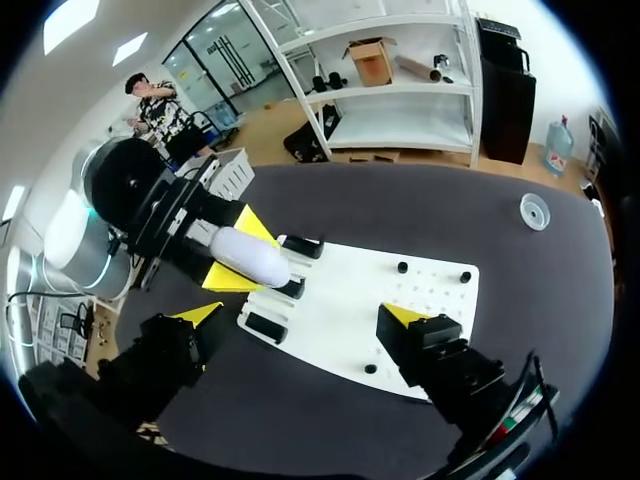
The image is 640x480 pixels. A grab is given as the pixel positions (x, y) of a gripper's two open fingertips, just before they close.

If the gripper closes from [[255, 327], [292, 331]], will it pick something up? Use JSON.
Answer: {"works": false, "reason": "too_narrow"}

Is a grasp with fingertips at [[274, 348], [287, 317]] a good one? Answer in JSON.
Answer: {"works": false, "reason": "blocked"}

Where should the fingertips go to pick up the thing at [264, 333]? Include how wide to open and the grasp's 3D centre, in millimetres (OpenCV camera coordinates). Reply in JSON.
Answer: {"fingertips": [[267, 349], [279, 309]], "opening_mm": 57, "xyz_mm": [-45, 124, 252]}

